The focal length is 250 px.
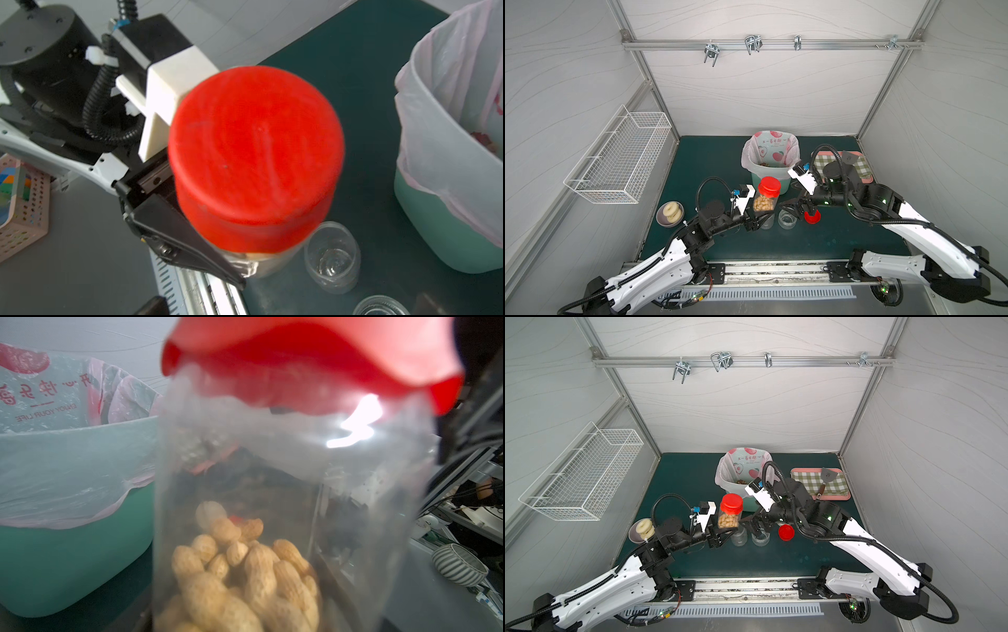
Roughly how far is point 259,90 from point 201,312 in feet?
1.416

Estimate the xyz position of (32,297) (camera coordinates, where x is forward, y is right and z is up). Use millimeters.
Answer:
(551, -424, -259)

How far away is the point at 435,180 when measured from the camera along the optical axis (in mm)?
208

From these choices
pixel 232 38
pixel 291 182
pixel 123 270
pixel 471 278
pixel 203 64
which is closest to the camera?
pixel 291 182

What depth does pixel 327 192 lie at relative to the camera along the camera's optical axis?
0.251 ft

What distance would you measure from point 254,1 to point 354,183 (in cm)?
50.1

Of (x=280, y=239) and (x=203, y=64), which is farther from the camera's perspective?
(x=203, y=64)

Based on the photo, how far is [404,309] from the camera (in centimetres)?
32.3

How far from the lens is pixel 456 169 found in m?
0.184

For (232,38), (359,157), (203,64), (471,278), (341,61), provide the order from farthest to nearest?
(232,38) → (341,61) → (359,157) → (471,278) → (203,64)

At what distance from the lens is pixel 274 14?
696mm

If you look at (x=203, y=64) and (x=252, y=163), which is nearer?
(x=252, y=163)

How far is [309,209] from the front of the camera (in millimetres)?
74

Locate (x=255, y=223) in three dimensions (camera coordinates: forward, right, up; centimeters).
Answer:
(7.3, 0.2, -1.8)

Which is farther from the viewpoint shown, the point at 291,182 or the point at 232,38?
the point at 232,38

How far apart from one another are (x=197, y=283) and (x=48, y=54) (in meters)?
0.378

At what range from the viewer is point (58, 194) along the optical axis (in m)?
0.687

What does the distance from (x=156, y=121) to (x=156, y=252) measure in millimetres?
88

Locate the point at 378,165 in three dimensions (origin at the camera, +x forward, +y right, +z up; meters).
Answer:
(0.450, 0.246, -0.015)

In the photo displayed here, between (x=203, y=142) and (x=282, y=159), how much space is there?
0.084ft

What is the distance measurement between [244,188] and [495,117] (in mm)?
404

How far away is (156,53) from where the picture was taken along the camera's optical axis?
5.40 inches

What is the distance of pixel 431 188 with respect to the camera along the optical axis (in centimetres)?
21.1
